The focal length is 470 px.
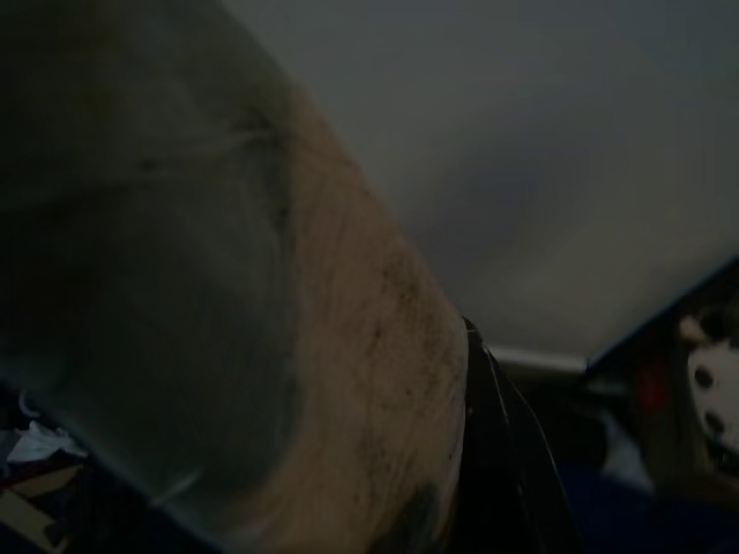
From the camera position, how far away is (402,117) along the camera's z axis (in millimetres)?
361

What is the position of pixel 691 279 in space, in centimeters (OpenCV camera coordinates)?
(33.8, 0.5, 49.6)

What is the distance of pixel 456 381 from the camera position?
70 mm

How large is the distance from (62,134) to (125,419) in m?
0.04

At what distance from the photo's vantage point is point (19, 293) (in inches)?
2.46

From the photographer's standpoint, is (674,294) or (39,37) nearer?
(39,37)

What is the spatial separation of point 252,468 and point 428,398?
2.8 cm

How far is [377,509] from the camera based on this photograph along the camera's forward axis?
62mm

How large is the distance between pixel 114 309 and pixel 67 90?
36 mm

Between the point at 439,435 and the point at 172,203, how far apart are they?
0.178 feet

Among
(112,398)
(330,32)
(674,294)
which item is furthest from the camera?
(674,294)

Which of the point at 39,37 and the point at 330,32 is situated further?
the point at 330,32

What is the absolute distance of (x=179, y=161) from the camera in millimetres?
78

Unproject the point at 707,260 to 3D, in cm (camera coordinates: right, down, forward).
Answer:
(33.2, -1.5, 46.3)

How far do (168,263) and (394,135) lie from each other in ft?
1.08

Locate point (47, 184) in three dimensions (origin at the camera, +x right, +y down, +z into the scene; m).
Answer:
(-0.048, -0.013, 0.068)

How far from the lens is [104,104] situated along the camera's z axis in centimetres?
7.5

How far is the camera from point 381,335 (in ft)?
0.21

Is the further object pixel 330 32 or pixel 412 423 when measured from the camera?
pixel 330 32

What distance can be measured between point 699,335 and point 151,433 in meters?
0.88

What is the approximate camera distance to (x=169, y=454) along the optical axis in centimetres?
6.6

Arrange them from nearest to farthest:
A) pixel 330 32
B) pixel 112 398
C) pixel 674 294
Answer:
pixel 112 398, pixel 330 32, pixel 674 294

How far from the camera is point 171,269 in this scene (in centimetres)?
7.1
